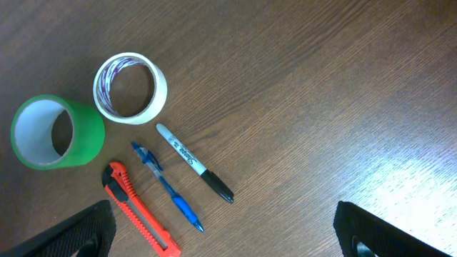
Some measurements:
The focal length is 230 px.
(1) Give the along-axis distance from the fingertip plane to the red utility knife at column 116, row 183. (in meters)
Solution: Something like 0.168 m.
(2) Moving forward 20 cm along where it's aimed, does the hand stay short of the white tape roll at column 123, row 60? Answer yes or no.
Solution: yes
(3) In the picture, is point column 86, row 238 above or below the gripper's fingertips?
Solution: Point column 86, row 238 appears below the gripper's fingertips in the picture.
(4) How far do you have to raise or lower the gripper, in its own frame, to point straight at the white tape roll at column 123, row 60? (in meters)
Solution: The up/down offset of the white tape roll at column 123, row 60 from the tool axis, in gripper coordinates, is 0.026 m up.
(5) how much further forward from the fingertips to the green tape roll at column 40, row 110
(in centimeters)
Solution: It's 20.0 cm.
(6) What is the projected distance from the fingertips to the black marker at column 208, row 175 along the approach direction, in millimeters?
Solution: Something like 163 mm.
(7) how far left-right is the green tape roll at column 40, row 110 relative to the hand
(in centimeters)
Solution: Roughly 23.7 cm left for the green tape roll at column 40, row 110.
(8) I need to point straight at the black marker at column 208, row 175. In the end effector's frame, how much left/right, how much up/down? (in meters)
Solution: Aligning the claw with the black marker at column 208, row 175 in the end effector's frame takes 0.023 m left and 0.102 m down.
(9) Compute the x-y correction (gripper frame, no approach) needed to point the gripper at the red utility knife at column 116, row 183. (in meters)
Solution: The in-plane displacement from the gripper axis to the red utility knife at column 116, row 183 amounts to 0.143 m left and 0.117 m down.
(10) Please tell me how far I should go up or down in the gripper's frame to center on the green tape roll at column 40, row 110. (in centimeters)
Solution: In the gripper's frame, the vertical correction needed to align with the green tape roll at column 40, row 110 is 2.9 cm down.
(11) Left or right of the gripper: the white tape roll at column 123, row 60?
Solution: Left, I think.
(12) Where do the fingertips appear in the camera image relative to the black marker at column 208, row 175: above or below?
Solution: The fingertips appear below the black marker at column 208, row 175 in the camera image.
